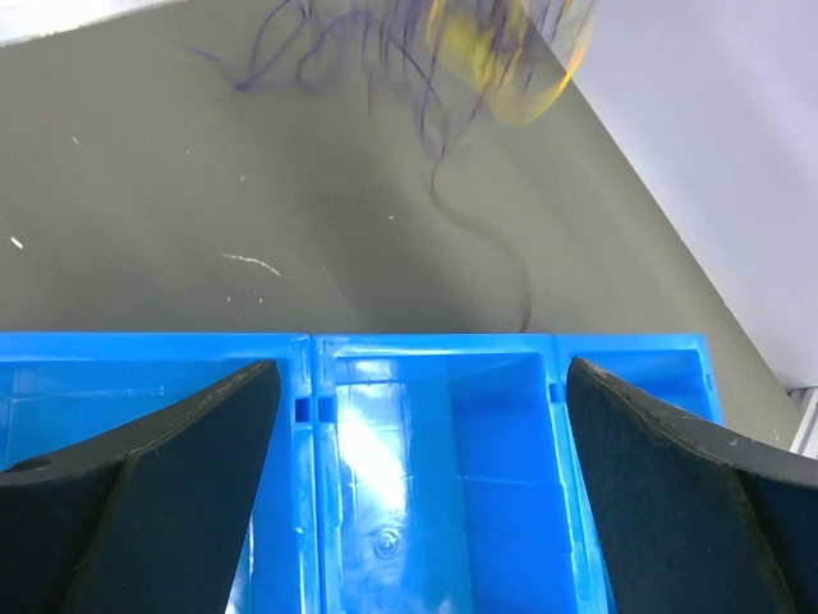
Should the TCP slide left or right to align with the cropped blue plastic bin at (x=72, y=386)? Pretty sure it's left.
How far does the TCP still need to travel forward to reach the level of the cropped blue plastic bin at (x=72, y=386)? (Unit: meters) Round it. 0.05m more.
